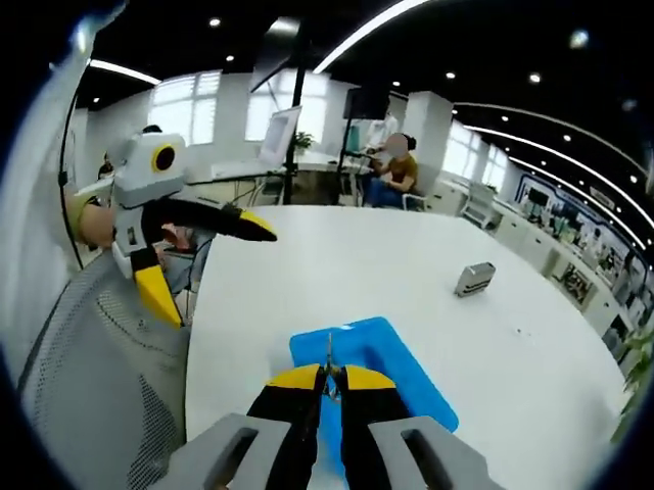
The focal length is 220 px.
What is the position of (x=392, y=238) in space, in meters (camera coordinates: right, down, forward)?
(0.180, -0.063, 0.598)

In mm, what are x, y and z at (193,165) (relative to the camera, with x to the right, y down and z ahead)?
(-2615, -1820, 3257)

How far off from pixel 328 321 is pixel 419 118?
152.92 inches

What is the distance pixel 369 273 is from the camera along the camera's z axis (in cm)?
43.3

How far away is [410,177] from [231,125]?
3.33 metres

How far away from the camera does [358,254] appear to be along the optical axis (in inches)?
19.28

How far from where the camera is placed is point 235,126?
313.8cm

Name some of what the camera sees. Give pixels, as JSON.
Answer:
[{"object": "tweezers", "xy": [330, 359]}]

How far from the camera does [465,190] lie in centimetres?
259.5

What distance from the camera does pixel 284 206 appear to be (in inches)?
27.50

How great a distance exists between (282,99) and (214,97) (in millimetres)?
1317

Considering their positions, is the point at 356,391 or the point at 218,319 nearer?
the point at 356,391

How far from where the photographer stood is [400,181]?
6.217 ft

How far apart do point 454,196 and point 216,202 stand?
3.15 meters

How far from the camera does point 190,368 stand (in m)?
0.20

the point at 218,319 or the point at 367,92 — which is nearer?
the point at 218,319

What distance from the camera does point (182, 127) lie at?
2.76 meters

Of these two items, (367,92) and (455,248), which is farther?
(367,92)
